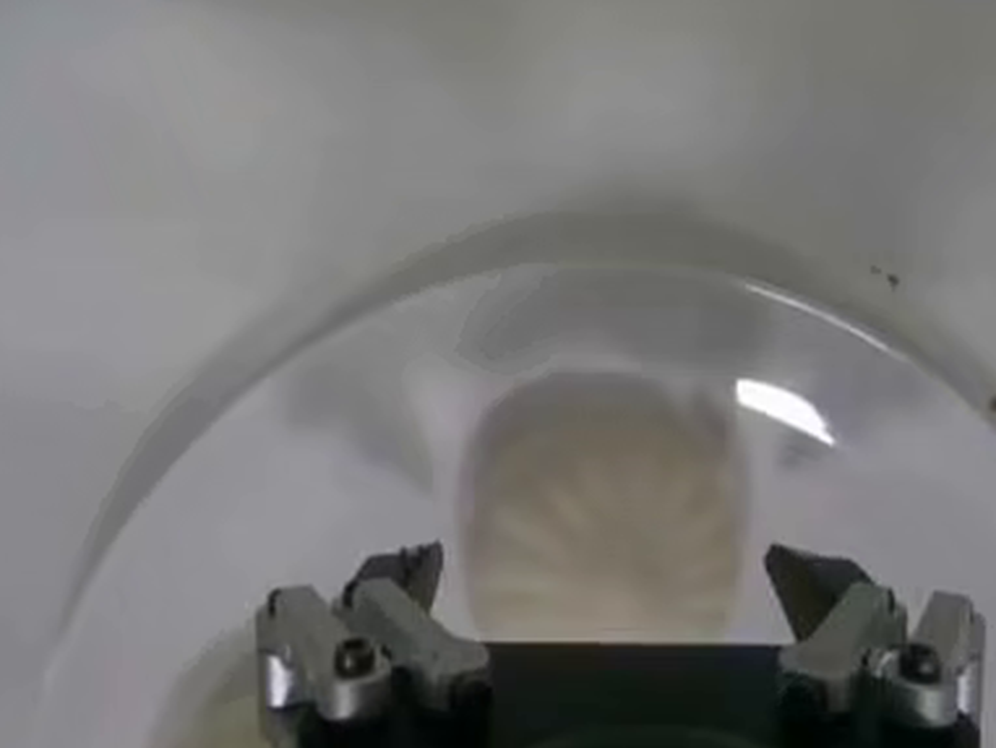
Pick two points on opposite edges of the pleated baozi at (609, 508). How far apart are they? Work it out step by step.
Physical size ≈ 8.7 cm
Opposite edges: (462, 508), (747, 508)
Size in the image = 747 − 462 = 285 px
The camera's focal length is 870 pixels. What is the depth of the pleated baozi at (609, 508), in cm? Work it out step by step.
Depth = focal length × physical size / size in the image = 870 × 8.7 / 285 = 26.6 cm
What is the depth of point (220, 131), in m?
0.264
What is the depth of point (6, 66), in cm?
25.8
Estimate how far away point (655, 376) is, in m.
0.260
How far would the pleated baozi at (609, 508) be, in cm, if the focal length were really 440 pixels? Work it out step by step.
Depth = focal length × physical size / size in the image = 440 × 8.7 / 285 = 13.4 cm
